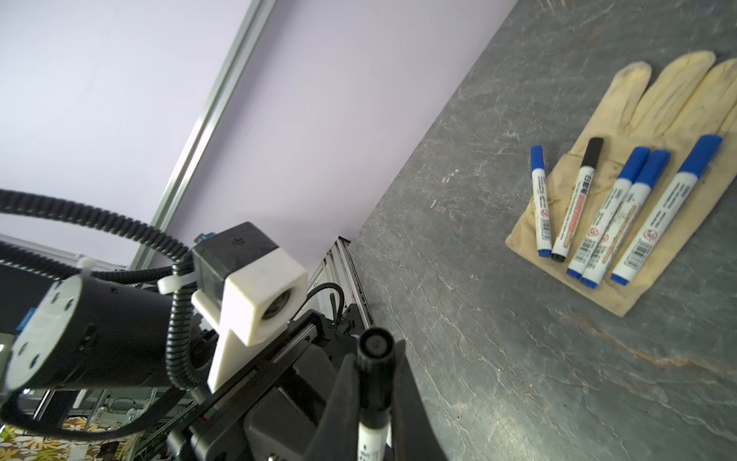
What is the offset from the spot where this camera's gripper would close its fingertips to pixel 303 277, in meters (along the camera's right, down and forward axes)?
(-0.032, -0.026, 0.029)

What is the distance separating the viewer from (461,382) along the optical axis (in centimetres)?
32.2

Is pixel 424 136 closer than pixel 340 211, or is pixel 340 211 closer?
pixel 424 136

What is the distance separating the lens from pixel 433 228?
459mm

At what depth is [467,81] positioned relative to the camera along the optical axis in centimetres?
54.8

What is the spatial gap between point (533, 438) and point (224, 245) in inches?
12.57

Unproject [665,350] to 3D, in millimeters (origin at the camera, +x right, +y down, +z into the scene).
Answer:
(235, 97, 208)

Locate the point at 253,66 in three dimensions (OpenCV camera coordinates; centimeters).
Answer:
(-22.5, -27.5, 48.7)

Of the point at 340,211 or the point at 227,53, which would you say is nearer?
the point at 227,53

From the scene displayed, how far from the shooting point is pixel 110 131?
1.520 ft

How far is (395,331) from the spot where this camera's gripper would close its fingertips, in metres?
0.367

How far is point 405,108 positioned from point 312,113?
21.4cm

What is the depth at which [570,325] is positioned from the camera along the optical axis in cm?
26.1

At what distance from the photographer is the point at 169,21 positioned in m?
0.423

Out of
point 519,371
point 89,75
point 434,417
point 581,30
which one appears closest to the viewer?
point 519,371

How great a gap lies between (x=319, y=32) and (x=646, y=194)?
538 mm

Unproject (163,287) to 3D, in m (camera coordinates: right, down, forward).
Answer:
(-0.104, 0.030, 0.127)

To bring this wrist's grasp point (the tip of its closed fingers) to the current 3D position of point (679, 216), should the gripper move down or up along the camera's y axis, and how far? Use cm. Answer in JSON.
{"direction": "up", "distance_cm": 5.5}

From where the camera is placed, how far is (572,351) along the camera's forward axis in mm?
252

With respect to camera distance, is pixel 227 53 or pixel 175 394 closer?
pixel 175 394

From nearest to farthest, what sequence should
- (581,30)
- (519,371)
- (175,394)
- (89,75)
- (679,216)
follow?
(175,394)
(679,216)
(519,371)
(581,30)
(89,75)

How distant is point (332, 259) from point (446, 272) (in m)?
0.380

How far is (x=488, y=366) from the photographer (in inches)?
12.01

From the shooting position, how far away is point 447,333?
36.3 cm

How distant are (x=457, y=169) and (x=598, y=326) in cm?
29.6

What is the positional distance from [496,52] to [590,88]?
233 mm

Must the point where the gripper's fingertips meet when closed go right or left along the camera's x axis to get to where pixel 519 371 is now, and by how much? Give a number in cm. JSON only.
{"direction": "right", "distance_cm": 15.9}
